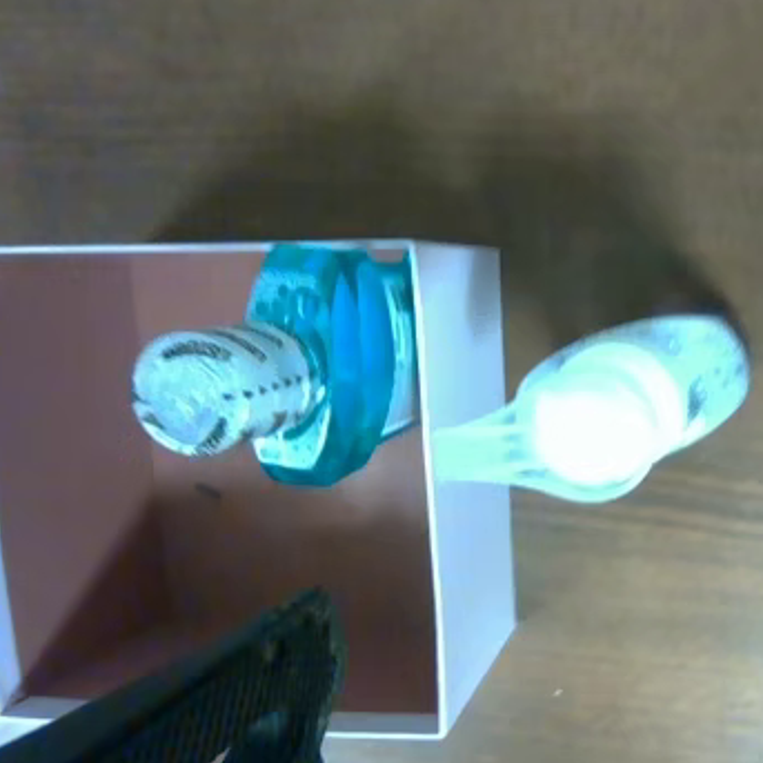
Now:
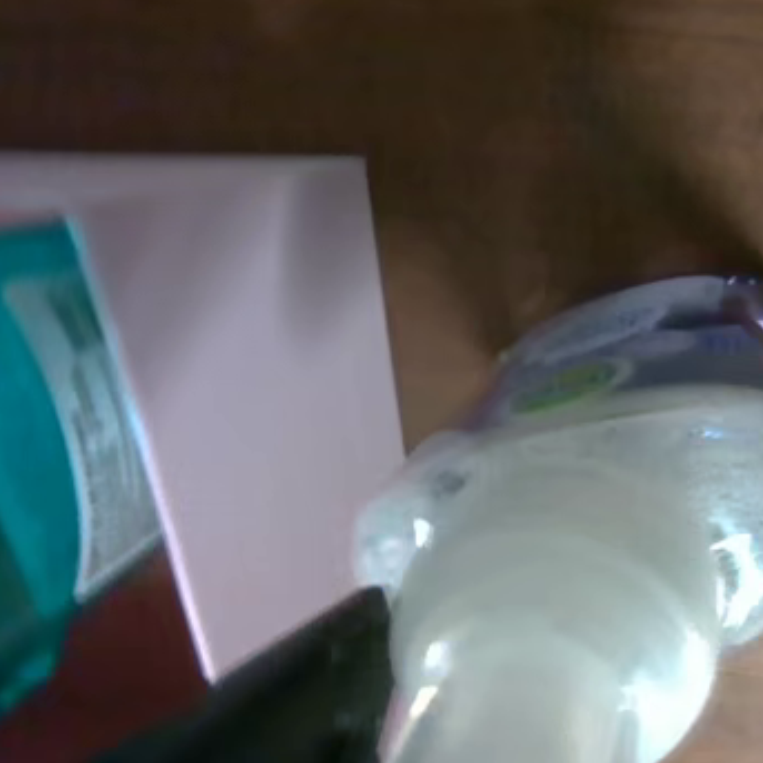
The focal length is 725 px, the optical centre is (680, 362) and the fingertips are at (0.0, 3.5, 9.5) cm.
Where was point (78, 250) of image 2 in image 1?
[412, 266]
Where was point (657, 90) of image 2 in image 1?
[661, 211]
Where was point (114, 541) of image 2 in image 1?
[399, 411]
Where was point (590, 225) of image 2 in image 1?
[624, 284]
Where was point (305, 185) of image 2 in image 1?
[477, 259]
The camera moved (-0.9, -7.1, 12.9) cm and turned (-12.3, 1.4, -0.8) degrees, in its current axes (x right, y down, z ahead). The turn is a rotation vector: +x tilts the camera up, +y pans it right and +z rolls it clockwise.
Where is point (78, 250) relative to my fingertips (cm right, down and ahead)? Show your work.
Same point in image 1: (412, 266)
Lens distortion: small
With the camera's turn undone = (412, 266) rotated by (12.3, -1.4, 0.8) degrees = (379, 94)
Shift in x = 379 - 78 = 301 px
Pixels from centre = 379 - 680 = -301 px
Depth = (focal length * move right - pixels from centre * move ahead) / shift = (725 * (-0.9) - (-301) * 12.9) / 301 = (-652.5 - (-3882.9)) / 301 = 3230.4 / 301 = 10.7 cm
Right of the camera = (x - centre x) * depth / focal length = (78 - 680) * 10.7 / 725 = -8.9 cm
Down from the camera = (y - centre y) * depth / focal length = (250 - 362) * 10.7 / 725 = -1.7 cm
From the fingertips = (right, down, depth) - fingertips = (-8.9, -1.7, 10.7) - (0.0, 3.5, 9.5) = (-8.9, -5.2, 1.2) cm
Between the fingers? no
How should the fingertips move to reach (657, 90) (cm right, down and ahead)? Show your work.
Same point in image 1: (661, 211)
Lens distortion: small
With the camera's turn undone = (661, 211) rotated by (12.3, -1.4, 0.8) degrees = (645, 38)
Shift in y = 38 - 90 = -52 px
Pixels from centre = 38 - 362 = -324 px
Depth = (focal length * move down - pixels from centre * move ahead) / shift = (725 * (-7.1) - (-324) * 12.9) / (-52) = (-5147.5 - (-4179.6)) / (-52) = -967.9 / (-52) = 18.6 cm
Right of the camera = (x - centre x) * depth / focal length = (657 - 680) * 18.6 / 725 = -0.6 cm
Down from the camera = (y - centre y) * depth / focal length = (90 - 362) * 18.6 / 725 = -7.0 cm
From the fingertips = (right, down, depth) - fingertips = (-0.6, -7.0, 18.6) - (0.0, 3.5, 9.5) = (-0.6, -10.5, 9.1) cm
Between the fingers? no
